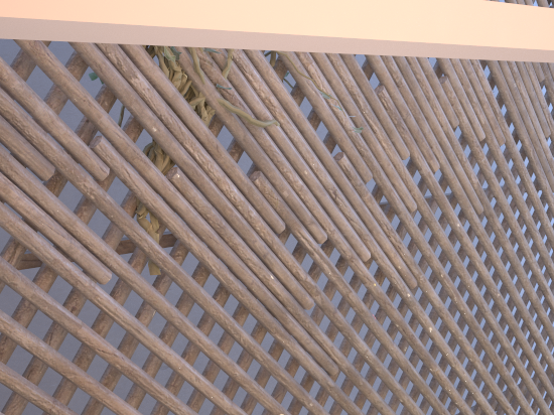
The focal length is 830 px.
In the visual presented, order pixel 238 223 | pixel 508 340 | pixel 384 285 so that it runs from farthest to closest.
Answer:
pixel 384 285, pixel 508 340, pixel 238 223

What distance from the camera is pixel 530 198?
9.97 ft

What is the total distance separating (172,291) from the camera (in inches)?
140

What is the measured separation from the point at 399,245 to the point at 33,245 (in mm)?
1139

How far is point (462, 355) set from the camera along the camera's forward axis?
2824 mm

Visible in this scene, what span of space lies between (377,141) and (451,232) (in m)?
0.56

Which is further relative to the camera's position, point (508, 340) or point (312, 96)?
point (508, 340)

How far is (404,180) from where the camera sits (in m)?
2.47

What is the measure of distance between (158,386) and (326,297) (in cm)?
58

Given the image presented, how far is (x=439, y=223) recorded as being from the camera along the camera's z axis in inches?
107

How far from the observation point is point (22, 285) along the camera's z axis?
160cm

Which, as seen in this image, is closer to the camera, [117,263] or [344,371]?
[117,263]

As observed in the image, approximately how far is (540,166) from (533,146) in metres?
0.07

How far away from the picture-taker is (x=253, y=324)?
12.5 ft

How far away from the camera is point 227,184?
1.97 m

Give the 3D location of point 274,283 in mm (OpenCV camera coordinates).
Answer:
(-8, 179, 2072)

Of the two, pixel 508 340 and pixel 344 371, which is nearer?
pixel 344 371

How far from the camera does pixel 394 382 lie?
95.5 inches

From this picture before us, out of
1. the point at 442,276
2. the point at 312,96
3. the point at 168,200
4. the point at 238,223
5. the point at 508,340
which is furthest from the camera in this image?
the point at 508,340

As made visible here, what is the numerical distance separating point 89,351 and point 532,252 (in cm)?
183

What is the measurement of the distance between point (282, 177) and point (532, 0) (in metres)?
1.41

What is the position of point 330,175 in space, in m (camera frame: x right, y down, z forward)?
(0.14, -0.07, 2.26)

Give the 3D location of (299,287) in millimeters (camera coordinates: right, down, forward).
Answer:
(54, 194, 2137)
